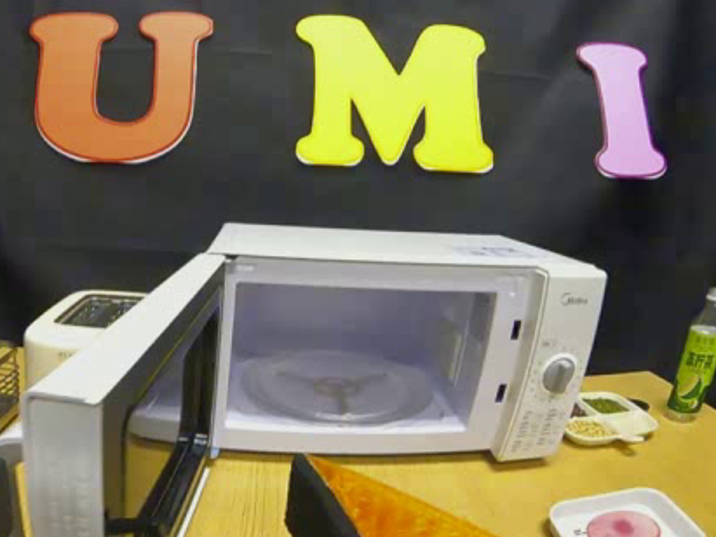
The distance from the camera to pixel [574, 16] is 931 mm.
The camera is separated from pixel [303, 189] by 890 mm.
distance from pixel [54, 30] to pixel [303, 189] is roughly 522 mm
